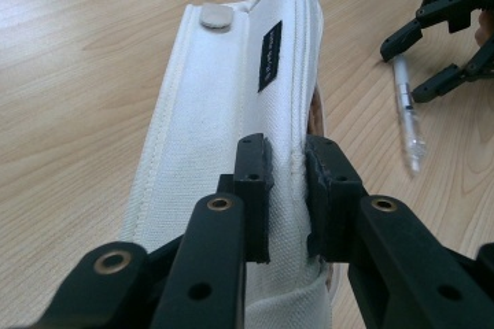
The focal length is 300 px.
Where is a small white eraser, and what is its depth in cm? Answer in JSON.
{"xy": [216, 17], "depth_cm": 23.3}
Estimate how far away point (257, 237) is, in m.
0.09
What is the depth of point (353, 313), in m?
0.17
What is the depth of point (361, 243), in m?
0.08
